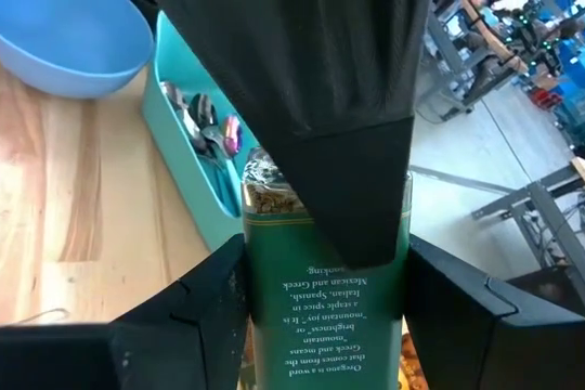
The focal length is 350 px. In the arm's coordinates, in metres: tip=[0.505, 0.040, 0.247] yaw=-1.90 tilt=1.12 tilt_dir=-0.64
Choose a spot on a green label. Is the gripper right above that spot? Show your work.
Green label: pixel (325, 314)
Going straight down, the gripper lands at: (138, 383)
Error right in the picture ≈ -0.007 m (as if seen from straight overhead; perspective puts the point's pixel right of the landing spot)
Error up in the picture ≈ -0.023 m (as if seen from straight overhead; perspective puts the point's pixel above the landing spot)
Picture right, in the arm's axes = (cos(yaw), sin(yaw)) = (cos(-1.90), sin(-1.90)) = (-0.323, -0.946)
Picture up, in the arm's axes = (-sin(yaw), cos(yaw)) = (0.946, -0.323)
Move = error right × picture right + error up × picture up = -0.007 × (-0.323, -0.946) + (-0.023) × (0.946, -0.323) = (-0.019, 0.014) m
Goal = tip + move = (0.505, 0.040) + (-0.019, 0.014) = (0.486, 0.054) m
Distance to move = √((-0.019)² + 0.014²) = 0.024 m
Lined up (within 0.02 m)? 0.024 ≥ 0.02, so no
